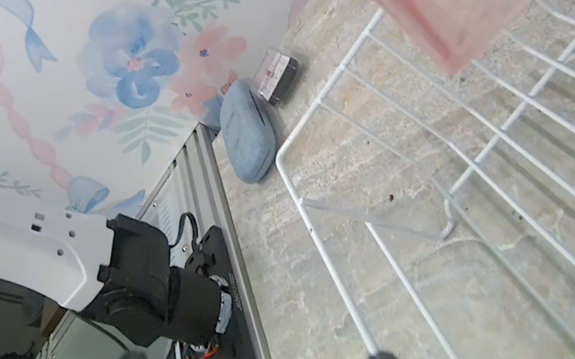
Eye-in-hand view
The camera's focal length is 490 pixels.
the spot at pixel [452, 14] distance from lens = 10.4 cm
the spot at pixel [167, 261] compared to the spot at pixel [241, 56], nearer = the spot at pixel [167, 261]
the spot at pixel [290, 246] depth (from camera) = 48.7 cm
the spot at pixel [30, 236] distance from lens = 38.9 cm
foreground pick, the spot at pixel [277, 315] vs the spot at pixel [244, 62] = the spot at pixel [277, 315]
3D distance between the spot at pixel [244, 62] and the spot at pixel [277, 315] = 37.7 cm
